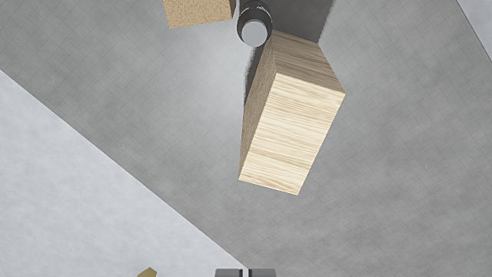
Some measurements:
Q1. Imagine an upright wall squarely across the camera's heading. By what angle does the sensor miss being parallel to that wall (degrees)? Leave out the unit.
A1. 61

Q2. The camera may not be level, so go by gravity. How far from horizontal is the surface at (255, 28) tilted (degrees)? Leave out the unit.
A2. 0

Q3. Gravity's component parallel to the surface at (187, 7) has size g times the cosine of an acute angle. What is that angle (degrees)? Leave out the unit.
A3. 90

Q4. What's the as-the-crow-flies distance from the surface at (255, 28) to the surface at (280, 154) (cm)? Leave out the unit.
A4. 15.0

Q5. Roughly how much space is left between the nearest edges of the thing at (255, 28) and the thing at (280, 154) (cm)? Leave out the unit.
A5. 0.6

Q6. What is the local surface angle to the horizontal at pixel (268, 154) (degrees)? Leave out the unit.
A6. 0

